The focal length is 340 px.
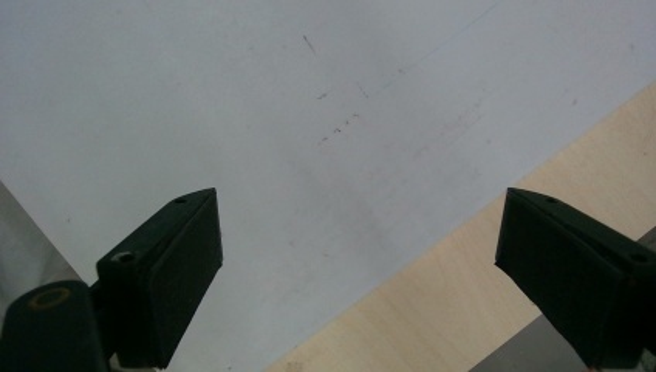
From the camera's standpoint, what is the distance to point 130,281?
0.197ft

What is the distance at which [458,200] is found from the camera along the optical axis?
26.3 centimetres

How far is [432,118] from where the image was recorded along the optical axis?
0.258 meters

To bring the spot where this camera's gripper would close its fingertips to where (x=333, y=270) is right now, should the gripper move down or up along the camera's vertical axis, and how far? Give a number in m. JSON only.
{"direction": "down", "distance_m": 0.058}

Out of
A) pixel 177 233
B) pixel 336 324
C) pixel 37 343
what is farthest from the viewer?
pixel 336 324

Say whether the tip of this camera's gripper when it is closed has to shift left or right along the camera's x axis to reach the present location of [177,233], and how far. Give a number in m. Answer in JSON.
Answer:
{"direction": "left", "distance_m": 0.041}

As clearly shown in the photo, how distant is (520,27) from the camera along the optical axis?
0.260 meters

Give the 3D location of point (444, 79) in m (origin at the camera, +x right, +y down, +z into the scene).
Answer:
(0.090, -0.081, 0.257)

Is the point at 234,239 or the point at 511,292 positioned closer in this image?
the point at 234,239

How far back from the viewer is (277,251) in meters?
0.254

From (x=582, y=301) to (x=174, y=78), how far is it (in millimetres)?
259

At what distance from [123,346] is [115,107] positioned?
0.226 meters

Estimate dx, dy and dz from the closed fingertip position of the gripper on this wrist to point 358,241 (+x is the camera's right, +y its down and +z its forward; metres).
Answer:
(0.015, 0.036, 0.146)

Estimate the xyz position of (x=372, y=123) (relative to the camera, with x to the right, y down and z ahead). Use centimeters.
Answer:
(3.4, -4.7, 25.5)

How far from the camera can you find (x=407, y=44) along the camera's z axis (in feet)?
0.833

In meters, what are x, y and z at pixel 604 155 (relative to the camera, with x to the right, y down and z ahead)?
(0.243, -0.026, 0.292)

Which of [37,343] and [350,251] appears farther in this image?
[350,251]

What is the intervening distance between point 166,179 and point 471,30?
10.07 inches

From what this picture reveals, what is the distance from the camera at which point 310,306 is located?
0.258 m

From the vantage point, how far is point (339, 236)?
257 millimetres

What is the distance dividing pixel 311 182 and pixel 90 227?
0.164 meters

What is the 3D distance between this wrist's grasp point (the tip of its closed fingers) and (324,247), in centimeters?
15.0

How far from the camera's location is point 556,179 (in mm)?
290

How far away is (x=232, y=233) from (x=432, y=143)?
0.545 ft

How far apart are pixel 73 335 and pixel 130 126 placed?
227 millimetres

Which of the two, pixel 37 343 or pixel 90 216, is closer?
pixel 37 343

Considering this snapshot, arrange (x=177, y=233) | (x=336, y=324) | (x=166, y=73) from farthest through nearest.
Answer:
(x=336, y=324), (x=166, y=73), (x=177, y=233)
